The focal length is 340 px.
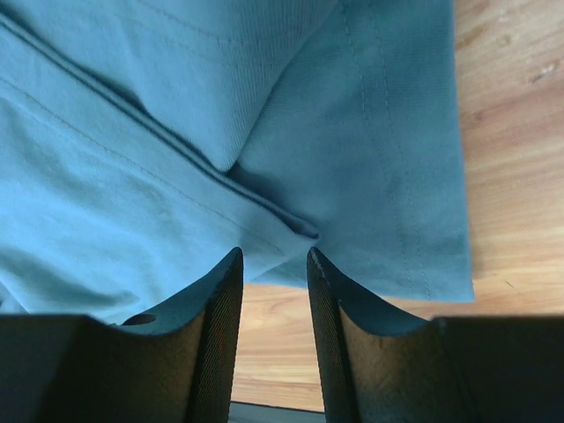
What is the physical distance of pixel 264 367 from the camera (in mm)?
290

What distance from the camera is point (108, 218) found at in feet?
0.476

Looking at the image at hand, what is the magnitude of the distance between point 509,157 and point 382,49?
50mm

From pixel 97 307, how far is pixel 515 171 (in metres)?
0.225

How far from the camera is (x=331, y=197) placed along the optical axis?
0.408ft

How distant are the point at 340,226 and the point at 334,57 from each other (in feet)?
0.214

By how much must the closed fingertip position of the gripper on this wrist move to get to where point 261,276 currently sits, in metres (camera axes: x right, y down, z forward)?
(-0.007, 0.012, 0.019)

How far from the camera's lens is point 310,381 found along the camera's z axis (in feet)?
0.922

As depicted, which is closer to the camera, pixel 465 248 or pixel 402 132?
pixel 402 132

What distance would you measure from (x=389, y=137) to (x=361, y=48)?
0.026 m

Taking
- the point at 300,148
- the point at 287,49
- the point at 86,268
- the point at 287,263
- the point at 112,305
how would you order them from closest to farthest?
the point at 287,49
the point at 300,148
the point at 287,263
the point at 86,268
the point at 112,305

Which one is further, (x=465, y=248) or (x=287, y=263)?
(x=287, y=263)

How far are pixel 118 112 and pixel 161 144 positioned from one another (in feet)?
0.056

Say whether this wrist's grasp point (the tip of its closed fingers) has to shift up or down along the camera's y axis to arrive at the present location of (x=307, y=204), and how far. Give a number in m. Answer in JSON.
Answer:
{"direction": "up", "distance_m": 0.022}

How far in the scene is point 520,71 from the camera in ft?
0.269

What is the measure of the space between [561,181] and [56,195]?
0.177m

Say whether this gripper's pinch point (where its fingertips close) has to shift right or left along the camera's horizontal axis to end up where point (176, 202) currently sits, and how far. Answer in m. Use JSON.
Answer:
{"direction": "left", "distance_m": 0.040}

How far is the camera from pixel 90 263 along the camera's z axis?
0.178 metres

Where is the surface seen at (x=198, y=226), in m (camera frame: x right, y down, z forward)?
(-0.034, 0.007, 0.145)

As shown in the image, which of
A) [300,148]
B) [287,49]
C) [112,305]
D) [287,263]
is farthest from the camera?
[112,305]

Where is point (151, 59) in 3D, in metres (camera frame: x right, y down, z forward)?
(-0.037, -0.044, 0.098)

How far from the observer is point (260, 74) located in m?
0.091

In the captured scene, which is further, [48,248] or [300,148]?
[48,248]

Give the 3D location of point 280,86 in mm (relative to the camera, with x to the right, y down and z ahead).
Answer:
(1, -36, 99)

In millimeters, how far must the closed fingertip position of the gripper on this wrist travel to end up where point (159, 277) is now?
75

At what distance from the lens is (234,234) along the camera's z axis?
0.144 m

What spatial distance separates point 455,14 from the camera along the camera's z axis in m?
0.077
